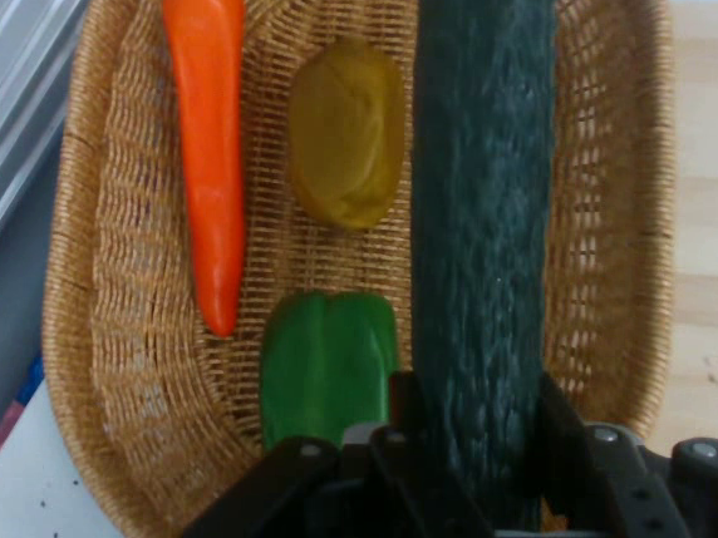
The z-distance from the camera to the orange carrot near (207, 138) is 365 millimeters.
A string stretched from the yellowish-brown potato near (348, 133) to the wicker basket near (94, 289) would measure 143 millimeters.
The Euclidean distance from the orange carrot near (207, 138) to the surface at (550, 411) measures 259 millimeters.
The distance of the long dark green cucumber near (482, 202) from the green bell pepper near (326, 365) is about 190 millimeters.
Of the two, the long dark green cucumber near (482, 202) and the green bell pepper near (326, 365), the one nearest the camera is the long dark green cucumber.
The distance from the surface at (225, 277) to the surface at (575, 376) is 175 millimeters.
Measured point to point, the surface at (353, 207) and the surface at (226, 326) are 92 millimeters apart.
